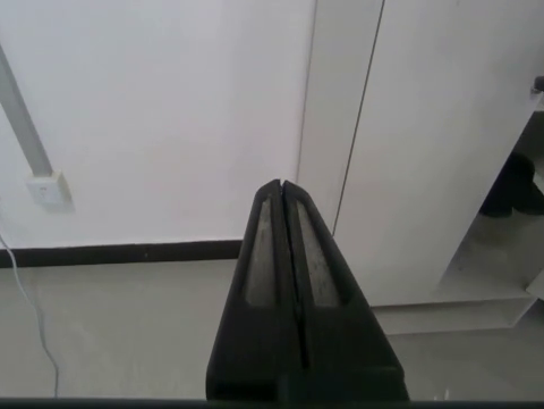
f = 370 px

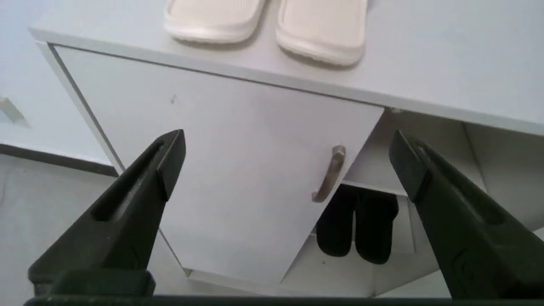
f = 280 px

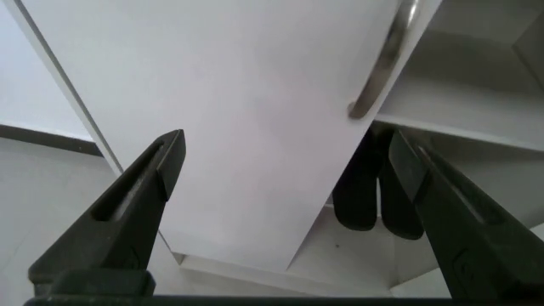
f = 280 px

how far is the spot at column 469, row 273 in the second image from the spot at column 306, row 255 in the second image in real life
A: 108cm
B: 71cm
B: 71cm
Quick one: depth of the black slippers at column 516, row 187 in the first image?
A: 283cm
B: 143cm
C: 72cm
C: 72cm
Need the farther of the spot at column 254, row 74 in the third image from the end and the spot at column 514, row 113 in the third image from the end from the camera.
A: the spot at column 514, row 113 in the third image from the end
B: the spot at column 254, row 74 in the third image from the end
B: the spot at column 254, row 74 in the third image from the end
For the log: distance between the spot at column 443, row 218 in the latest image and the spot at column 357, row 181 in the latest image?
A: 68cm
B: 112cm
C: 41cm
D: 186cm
C: 41cm
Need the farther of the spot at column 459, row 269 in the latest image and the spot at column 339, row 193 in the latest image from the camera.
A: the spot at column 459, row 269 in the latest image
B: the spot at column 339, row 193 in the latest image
B: the spot at column 339, row 193 in the latest image
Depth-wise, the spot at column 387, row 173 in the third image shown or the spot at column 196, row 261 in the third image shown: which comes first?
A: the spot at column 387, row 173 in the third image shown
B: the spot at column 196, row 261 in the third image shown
A: the spot at column 387, row 173 in the third image shown
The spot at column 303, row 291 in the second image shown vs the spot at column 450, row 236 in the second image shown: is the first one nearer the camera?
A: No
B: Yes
A: No
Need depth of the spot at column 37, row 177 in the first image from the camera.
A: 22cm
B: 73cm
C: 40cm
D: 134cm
B: 73cm
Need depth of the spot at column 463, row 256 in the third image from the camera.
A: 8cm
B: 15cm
A: 8cm
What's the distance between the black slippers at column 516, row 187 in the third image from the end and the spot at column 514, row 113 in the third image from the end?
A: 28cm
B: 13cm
A: 28cm
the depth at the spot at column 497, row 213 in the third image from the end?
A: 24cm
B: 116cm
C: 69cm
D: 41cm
C: 69cm
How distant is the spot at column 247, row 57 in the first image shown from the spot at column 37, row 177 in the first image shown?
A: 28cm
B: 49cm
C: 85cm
B: 49cm
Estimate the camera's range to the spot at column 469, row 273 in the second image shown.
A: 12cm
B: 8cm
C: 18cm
B: 8cm
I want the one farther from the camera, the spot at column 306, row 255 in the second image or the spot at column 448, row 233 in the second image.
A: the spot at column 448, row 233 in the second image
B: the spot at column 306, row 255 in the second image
B: the spot at column 306, row 255 in the second image
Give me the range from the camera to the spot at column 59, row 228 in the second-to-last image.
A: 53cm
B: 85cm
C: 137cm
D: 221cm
B: 85cm
